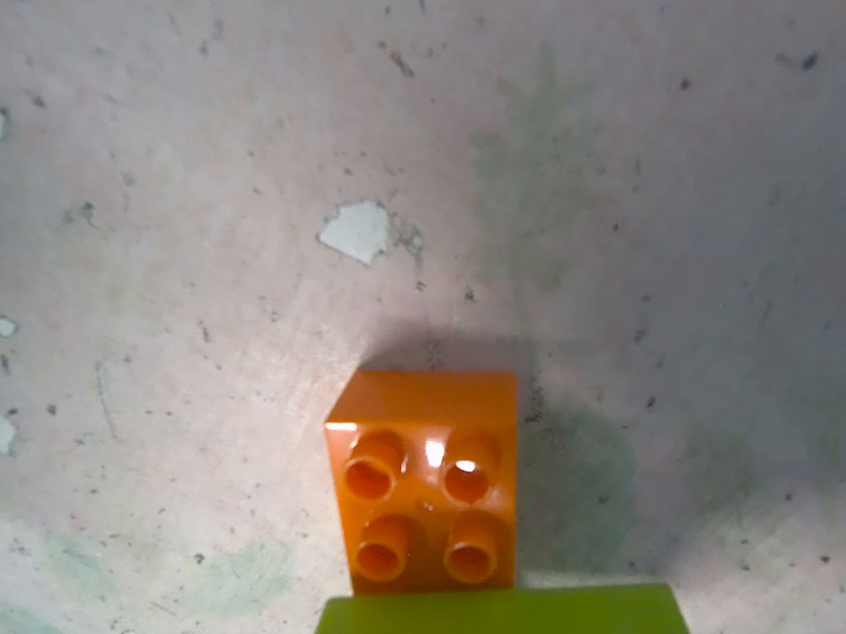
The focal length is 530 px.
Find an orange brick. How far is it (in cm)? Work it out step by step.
Position in the image: (421, 432)
Edge pixels: (334, 483), (516, 480)
Span in pixels = sqrt((516 - 334)^2 + (483 - 480)^2) = 182 px
Physical span ≈ 3.0 cm
Depth = focal length * physical span / span in pixels = 530 * 3.0 / 182 = 8.7 cm
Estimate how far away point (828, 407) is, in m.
0.105
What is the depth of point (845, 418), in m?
0.105
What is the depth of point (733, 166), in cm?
8.8
